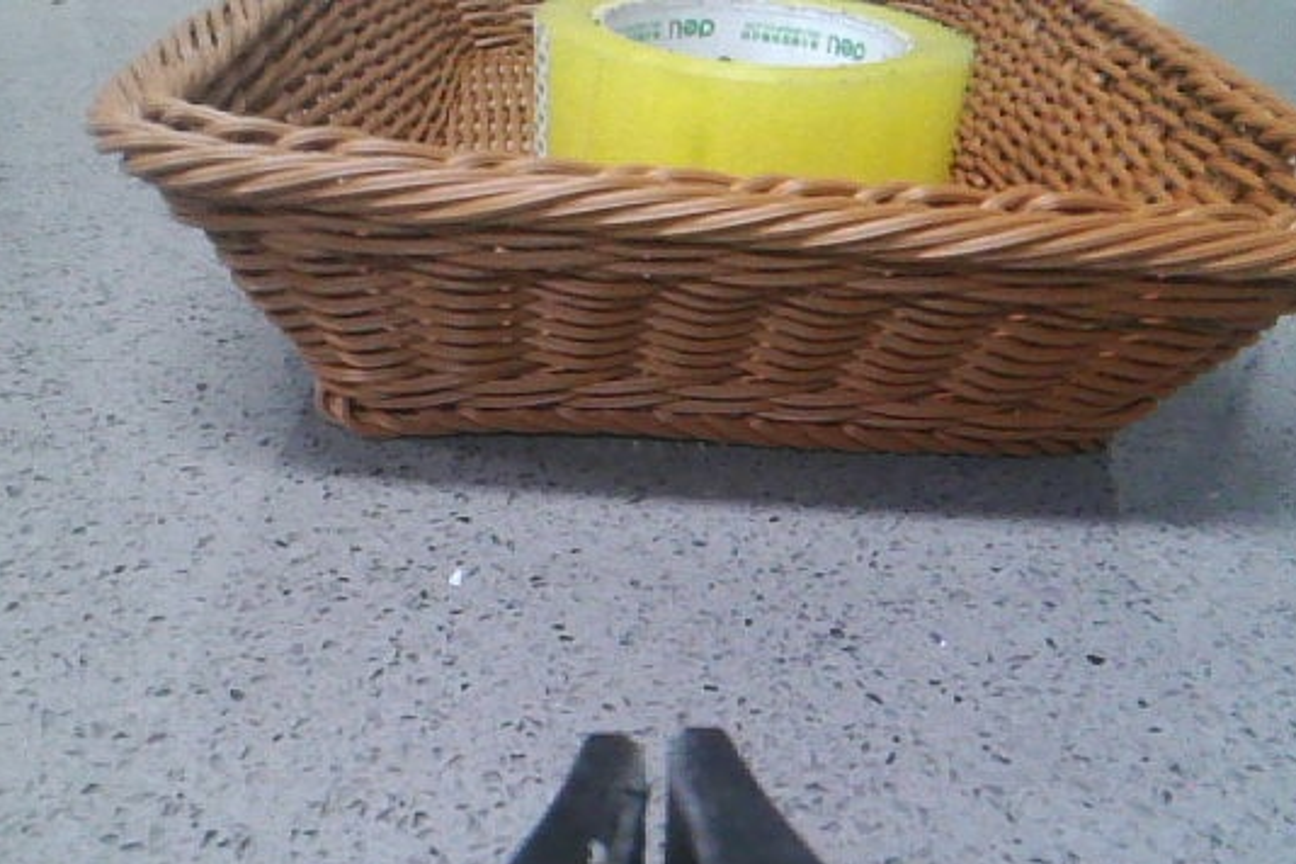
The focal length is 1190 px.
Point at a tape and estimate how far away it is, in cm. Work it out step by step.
Position in the image: (736, 86)
Opposite edges: (537, 91), (962, 91)
Size in the image = 962 - 537 = 425 px
Real size: about 10.2 cm
Depth = focal length * real size / size in the image = 1190 * 10.2 / 425 = 28.6 cm
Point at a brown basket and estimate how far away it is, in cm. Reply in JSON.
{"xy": [1141, 207], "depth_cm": 20.5}
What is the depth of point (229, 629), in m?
0.20
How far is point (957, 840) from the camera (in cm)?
17.6
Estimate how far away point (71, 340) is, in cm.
28.0
